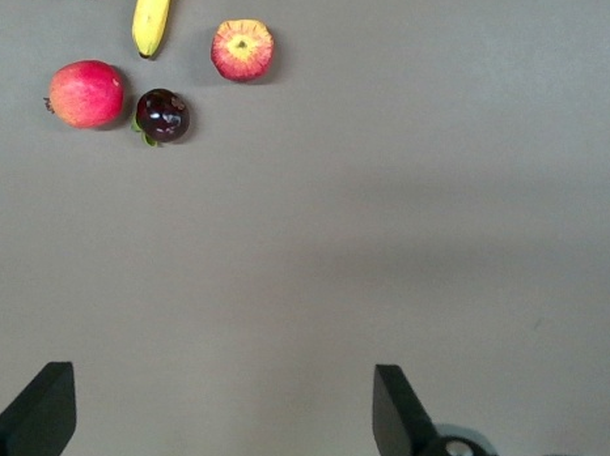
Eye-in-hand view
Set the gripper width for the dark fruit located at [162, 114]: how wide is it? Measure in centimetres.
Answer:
6 cm
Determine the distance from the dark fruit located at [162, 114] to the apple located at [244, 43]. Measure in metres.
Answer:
0.12 m
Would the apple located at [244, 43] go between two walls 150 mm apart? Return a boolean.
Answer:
true
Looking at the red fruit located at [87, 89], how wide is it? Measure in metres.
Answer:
0.08 m
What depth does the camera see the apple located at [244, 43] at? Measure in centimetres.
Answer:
53 cm
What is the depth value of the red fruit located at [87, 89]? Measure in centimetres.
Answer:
54 cm
